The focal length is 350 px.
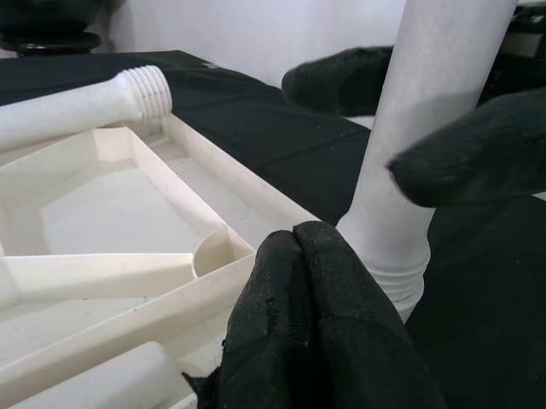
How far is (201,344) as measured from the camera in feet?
0.54

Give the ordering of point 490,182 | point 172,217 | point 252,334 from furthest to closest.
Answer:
point 172,217 > point 490,182 > point 252,334

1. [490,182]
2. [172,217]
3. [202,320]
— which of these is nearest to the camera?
[490,182]

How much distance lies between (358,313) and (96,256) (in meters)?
0.16

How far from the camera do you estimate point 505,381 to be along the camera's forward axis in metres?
0.20

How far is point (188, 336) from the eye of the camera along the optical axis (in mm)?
168

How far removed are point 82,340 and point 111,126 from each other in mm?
257

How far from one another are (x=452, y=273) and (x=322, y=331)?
24.3 cm

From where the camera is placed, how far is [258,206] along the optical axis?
0.937 feet

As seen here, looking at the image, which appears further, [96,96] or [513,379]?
[96,96]

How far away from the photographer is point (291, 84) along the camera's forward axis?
0.16m

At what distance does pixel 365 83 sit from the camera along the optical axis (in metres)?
0.15

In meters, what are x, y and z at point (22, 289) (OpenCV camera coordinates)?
(-0.137, 0.046, 0.187)

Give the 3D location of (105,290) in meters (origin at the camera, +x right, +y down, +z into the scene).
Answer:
(-0.096, 0.048, 0.194)

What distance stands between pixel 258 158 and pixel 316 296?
0.33 metres

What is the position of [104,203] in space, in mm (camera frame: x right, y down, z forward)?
(-139, -1, 280)

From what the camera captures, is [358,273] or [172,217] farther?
[172,217]

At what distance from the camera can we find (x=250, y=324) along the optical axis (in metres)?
0.06

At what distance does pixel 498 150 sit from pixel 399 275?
0.10m

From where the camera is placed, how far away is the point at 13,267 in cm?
17.9

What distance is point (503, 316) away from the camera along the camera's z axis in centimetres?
23.5

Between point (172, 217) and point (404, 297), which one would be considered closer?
point (404, 297)
